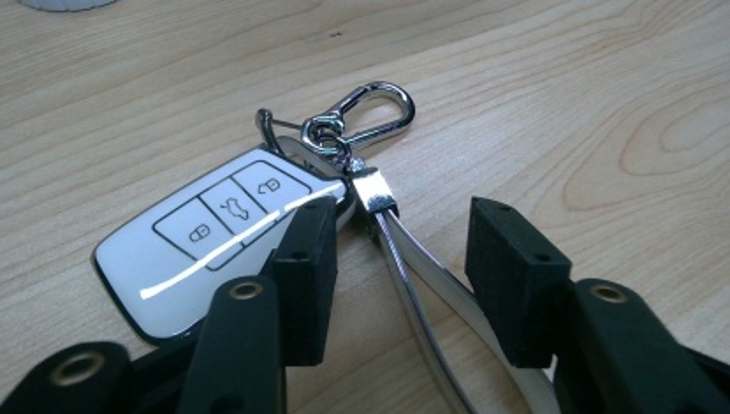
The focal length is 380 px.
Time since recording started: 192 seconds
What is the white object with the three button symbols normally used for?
Locking and unlocking a car
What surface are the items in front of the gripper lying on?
They are lying on a light wooden surface with visible grain.
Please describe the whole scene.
A white car key fob with a silver clip and a strap lies on a light wood-grain surface. Two black gripper fingers reach in from the bottom of the view, one on each side of the strap. Part of a pale grey object shows at the top left edge.
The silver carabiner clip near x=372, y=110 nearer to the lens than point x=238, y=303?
No
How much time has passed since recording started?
192 seconds have passed since recording started.
